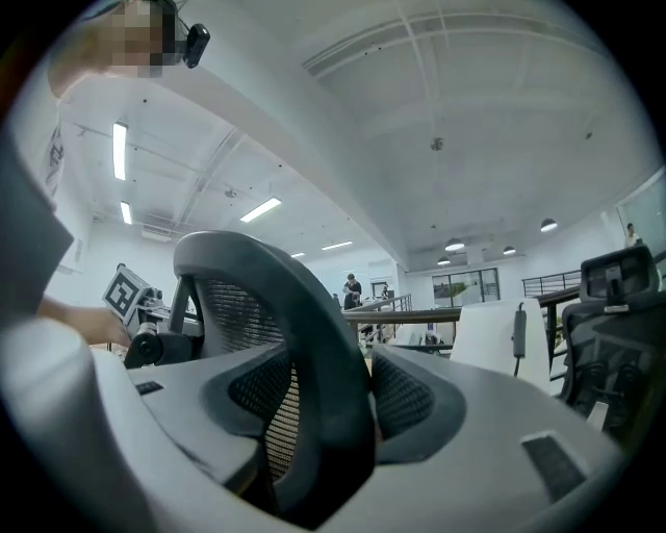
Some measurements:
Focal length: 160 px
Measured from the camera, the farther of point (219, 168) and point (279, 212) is point (279, 212).
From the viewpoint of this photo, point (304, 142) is 0.98 metres away.
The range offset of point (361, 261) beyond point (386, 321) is 4.74 metres.
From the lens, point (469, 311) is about 0.25 metres away.
